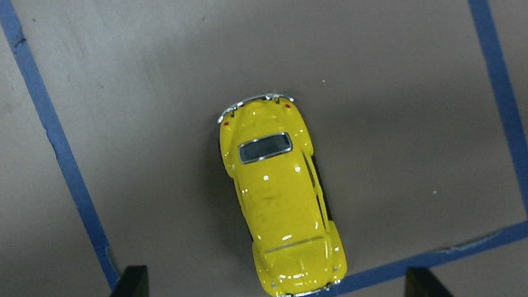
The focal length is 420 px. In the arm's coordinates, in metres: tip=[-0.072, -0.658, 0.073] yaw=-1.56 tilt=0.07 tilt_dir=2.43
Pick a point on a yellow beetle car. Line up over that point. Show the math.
Yellow beetle car: pixel (267, 149)
Going straight down, the gripper lands at: (269, 227)
Gap right in the picture ≈ -0.002 m
Gap up in the picture ≈ 0.039 m
Picture right, in the arm's axes = (cos(yaw), sin(yaw)) = (cos(-1.56), sin(-1.56)) = (0.011, -1.000)
Picture up, in the arm's axes = (-sin(yaw), cos(yaw)) = (1.000, 0.011)
Move = gap right * picture right + gap up * picture up = -0.002 * (0.011, -1.000) + 0.039 * (1.000, 0.011) = (0.039, 0.002) m
Target = tip + move = (-0.072, -0.658) + (0.039, 0.002) = (-0.033, -0.656) m
Length of the move = sqrt(0.039^2 + 0.002^2) = 0.039 m
Lined up already (within 0.02 m)? 0.039 >= 0.02, so no
